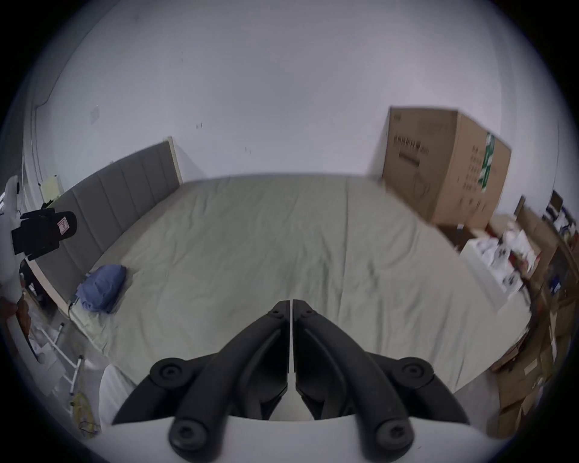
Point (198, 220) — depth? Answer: From where the picture was taken, point (198, 220) is about 65.1 cm away.
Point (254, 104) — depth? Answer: From where the picture was taken, point (254, 104) is about 85.0 cm away.
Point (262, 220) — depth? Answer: From where the picture was taken, point (262, 220) is about 62.7 cm away.
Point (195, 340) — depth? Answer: From where the picture was taken, point (195, 340) is about 27.4 cm away.
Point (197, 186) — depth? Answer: From where the picture was taken, point (197, 186) is about 101.4 cm away.
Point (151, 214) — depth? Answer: From where the picture was taken, point (151, 214) is about 74.2 cm away.
